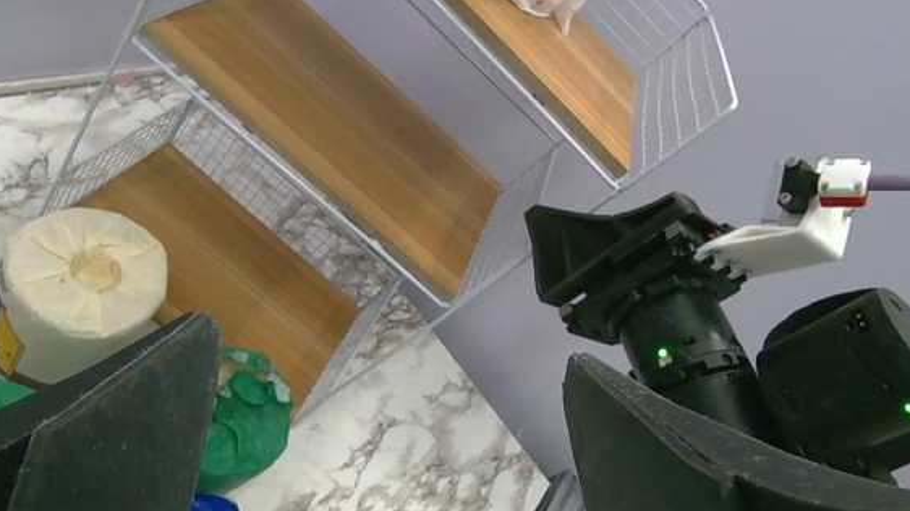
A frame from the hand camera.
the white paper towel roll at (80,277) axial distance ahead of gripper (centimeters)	21.7
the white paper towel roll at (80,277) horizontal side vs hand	left
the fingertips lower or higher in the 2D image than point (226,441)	higher
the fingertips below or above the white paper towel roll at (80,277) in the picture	below
